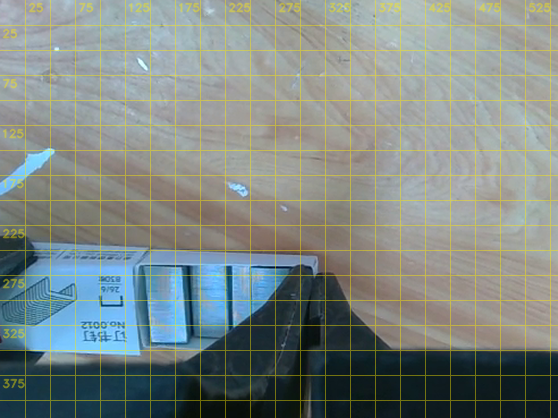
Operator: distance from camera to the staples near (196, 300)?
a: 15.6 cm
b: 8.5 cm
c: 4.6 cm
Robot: a
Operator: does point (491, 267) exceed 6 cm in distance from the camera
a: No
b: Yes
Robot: b
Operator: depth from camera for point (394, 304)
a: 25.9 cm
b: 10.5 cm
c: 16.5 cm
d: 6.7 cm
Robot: c
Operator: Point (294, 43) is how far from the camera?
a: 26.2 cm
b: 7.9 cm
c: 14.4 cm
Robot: c
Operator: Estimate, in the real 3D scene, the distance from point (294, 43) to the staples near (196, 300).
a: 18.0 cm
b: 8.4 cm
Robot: b
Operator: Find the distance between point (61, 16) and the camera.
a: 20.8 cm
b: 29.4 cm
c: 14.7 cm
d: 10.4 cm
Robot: c
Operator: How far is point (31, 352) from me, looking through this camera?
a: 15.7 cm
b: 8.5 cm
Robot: a
